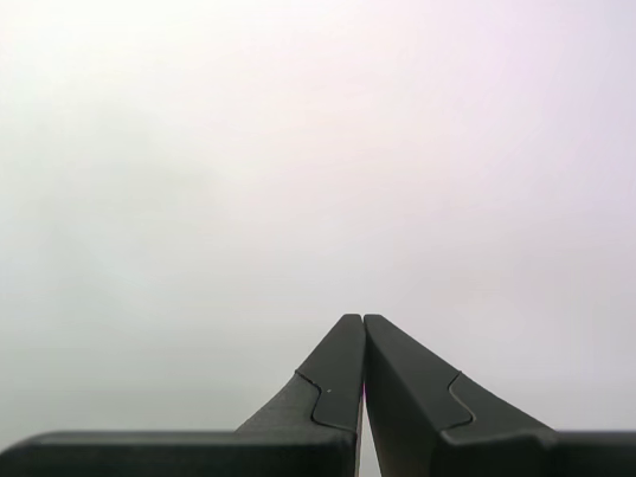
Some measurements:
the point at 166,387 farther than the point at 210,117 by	15 centimetres
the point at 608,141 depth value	84 centimetres
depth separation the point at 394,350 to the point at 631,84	73 centimetres
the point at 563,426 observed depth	100 centimetres
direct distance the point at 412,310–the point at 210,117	54 centimetres
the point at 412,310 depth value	94 centimetres
